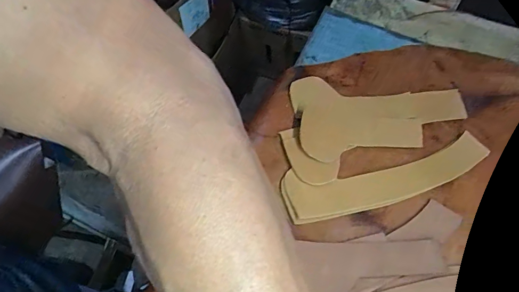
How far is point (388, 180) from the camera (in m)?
0.397
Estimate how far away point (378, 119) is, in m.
0.437
